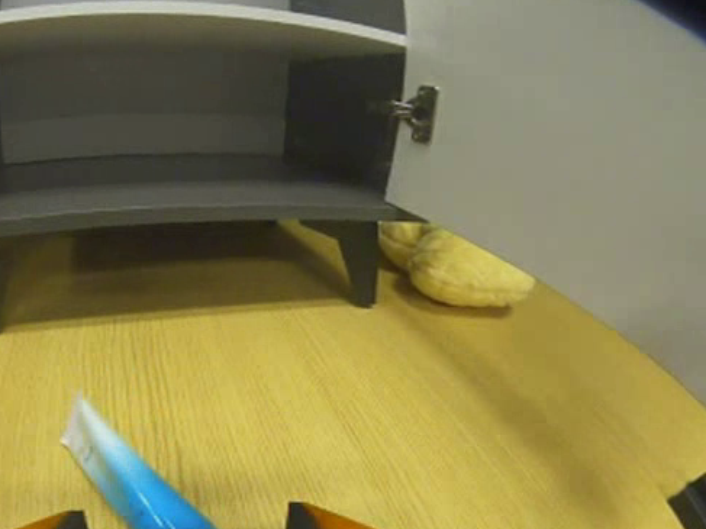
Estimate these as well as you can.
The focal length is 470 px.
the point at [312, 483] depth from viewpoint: 0.285m.
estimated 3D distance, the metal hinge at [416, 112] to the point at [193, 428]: 0.385m.
